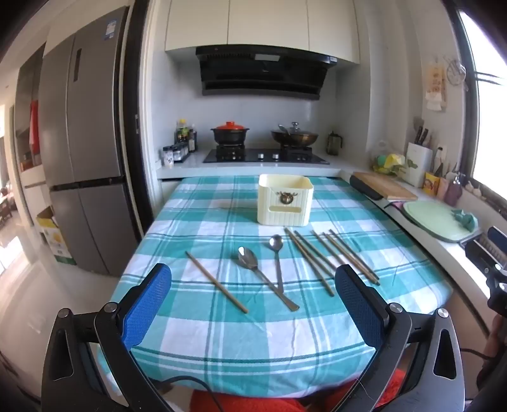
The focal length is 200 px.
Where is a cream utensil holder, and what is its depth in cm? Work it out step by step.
Position in the image: (284, 203)
Opposite edges: (257, 199), (311, 201)
Span in pixels = √((311 - 257)² + (201 - 199)²) = 54 px
Actual span ≈ 15.8 cm
Depth = focal length × actual span / span in pixels = 200 × 15.8 / 54 = 58.5 cm
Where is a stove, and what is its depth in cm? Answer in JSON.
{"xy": [224, 153], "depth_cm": 117.8}
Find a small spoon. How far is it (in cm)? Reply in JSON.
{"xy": [247, 258], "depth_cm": 44.1}
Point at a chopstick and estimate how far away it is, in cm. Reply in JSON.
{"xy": [208, 275], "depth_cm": 40.5}
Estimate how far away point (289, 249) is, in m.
0.496
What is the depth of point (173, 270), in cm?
41.2
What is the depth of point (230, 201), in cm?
74.9
